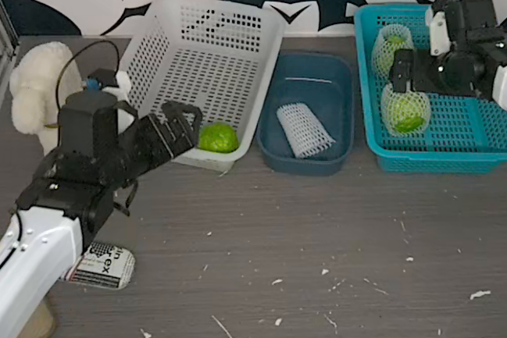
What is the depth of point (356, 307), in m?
0.885
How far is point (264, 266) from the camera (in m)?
0.925
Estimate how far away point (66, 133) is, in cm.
63.5
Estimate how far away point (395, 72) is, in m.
0.890
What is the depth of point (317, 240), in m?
0.956
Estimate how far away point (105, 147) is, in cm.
66.3
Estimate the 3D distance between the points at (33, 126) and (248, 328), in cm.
43.3
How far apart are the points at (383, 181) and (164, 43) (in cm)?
49.9
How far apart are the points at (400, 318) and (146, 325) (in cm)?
37.5
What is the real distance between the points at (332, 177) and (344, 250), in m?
0.134
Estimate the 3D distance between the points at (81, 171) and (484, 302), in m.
0.627
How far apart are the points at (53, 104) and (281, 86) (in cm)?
43.4
